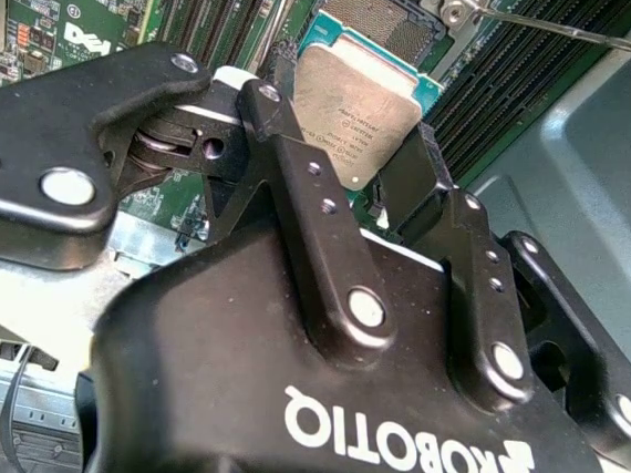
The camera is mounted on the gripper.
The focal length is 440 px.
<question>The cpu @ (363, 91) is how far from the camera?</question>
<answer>0.127 m.</answer>
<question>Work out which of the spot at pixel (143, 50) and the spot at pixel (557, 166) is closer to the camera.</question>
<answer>The spot at pixel (143, 50).</answer>
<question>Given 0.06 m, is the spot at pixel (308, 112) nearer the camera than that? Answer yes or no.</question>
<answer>No.</answer>
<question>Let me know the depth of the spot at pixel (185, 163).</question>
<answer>0.100 m.</answer>
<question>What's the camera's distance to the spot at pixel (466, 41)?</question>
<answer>0.185 m.</answer>
